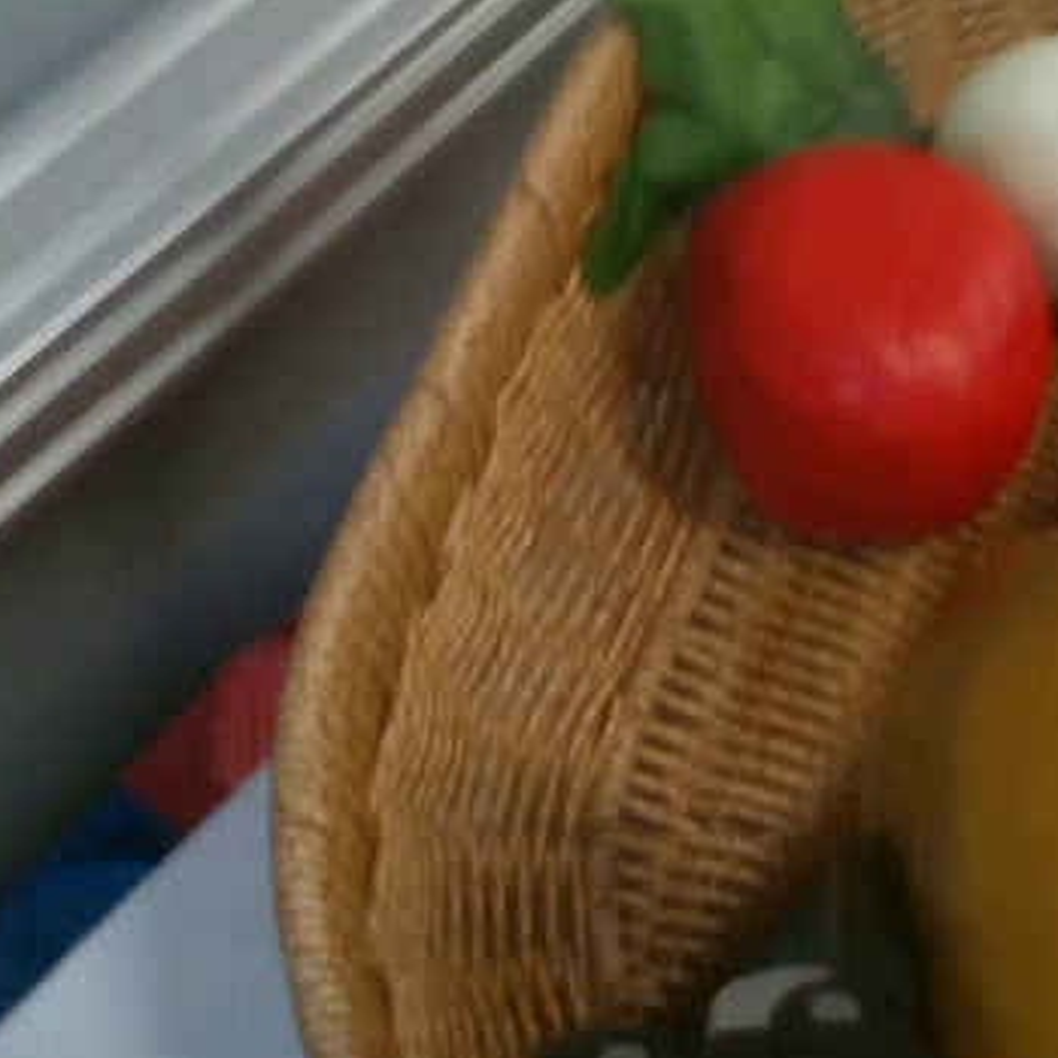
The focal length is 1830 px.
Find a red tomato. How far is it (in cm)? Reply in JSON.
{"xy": [865, 292], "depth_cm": 33.4}
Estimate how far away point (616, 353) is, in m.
0.37
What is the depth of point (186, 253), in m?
0.39
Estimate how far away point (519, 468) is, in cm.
35.1
